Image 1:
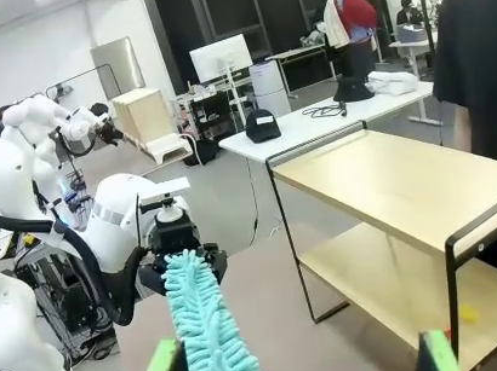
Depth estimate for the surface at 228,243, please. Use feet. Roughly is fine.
10

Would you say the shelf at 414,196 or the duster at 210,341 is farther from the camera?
shelf

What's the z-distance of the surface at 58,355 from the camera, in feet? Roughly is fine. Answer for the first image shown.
3

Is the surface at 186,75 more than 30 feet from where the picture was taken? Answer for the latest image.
no

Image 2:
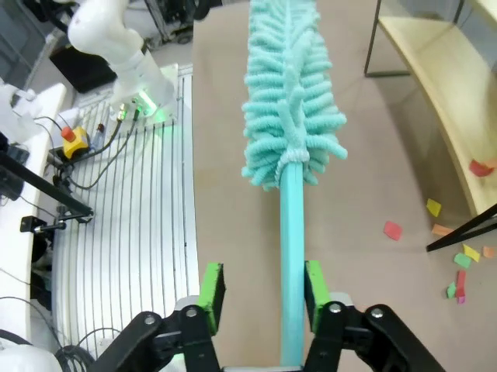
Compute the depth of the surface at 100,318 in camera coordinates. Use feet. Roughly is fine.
2

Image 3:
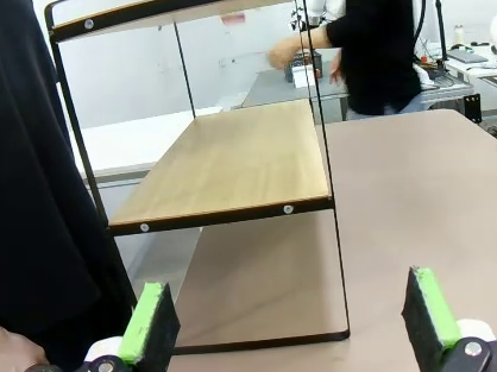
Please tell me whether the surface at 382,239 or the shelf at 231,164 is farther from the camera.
surface at 382,239

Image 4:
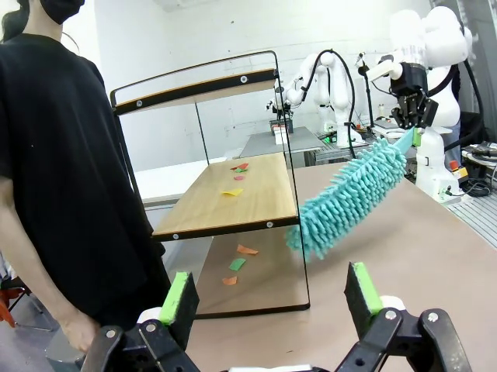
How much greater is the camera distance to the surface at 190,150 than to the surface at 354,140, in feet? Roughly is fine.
3

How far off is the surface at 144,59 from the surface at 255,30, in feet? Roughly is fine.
5

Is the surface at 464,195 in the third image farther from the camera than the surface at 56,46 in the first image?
no

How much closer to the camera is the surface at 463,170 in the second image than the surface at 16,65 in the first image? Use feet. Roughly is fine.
16

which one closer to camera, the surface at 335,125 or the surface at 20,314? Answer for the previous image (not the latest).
surface at 20,314

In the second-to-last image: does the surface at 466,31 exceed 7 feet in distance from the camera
yes

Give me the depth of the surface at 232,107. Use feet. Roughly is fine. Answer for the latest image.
11

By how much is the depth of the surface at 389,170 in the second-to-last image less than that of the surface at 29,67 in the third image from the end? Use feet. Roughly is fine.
5

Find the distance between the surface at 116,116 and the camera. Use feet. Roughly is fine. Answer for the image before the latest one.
8

